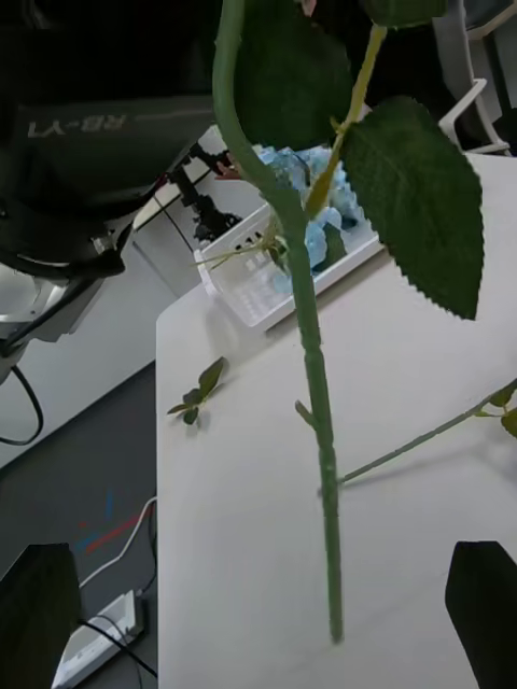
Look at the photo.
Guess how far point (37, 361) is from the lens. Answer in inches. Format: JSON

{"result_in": 100.6}

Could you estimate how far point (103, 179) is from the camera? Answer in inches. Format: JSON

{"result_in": 6.3}

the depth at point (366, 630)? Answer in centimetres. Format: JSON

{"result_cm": 31.4}

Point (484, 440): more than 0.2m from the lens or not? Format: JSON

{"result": true}

